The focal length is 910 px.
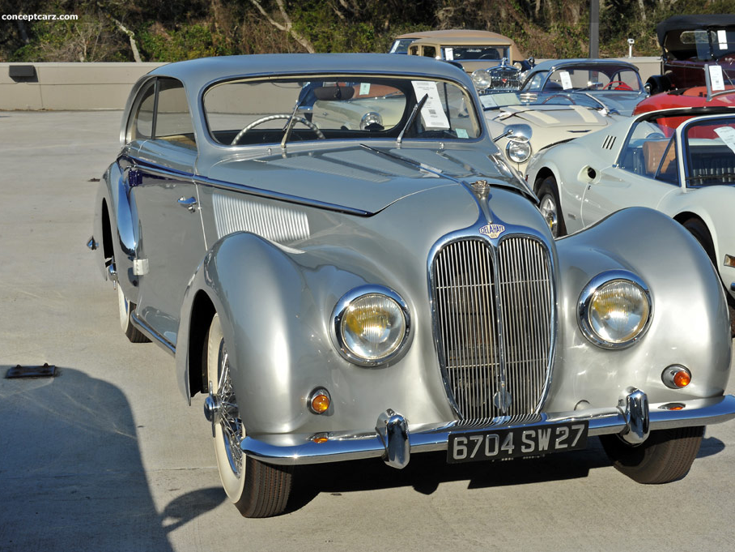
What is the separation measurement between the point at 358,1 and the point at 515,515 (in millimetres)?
30203

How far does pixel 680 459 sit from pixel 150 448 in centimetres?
228

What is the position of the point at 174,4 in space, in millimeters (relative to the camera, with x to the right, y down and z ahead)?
(-6679, -9385, 31715)

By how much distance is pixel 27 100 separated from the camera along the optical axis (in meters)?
23.0

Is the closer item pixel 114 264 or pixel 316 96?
pixel 316 96

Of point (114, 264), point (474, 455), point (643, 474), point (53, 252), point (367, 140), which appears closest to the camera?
point (474, 455)

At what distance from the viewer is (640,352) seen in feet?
11.0

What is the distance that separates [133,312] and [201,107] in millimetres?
1319

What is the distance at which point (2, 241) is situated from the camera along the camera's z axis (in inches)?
327

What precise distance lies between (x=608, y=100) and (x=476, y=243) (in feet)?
31.3

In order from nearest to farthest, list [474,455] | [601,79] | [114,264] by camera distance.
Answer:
[474,455], [114,264], [601,79]

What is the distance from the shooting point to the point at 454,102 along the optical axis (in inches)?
192

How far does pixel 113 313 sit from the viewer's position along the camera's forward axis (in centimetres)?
631

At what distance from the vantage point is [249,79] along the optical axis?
4.71 m

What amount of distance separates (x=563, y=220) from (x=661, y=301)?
13.5 ft

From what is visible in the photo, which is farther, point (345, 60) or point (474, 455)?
point (345, 60)

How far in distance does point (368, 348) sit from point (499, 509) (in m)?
0.92

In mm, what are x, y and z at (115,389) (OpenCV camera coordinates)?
(-1339, 602, 4875)

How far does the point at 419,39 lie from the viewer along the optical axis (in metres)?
17.8

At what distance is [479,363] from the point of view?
325 cm

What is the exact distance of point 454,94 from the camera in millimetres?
4921

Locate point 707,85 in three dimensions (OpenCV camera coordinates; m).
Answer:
(4.22, -2.36, 11.23)

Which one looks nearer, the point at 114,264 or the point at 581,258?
the point at 581,258
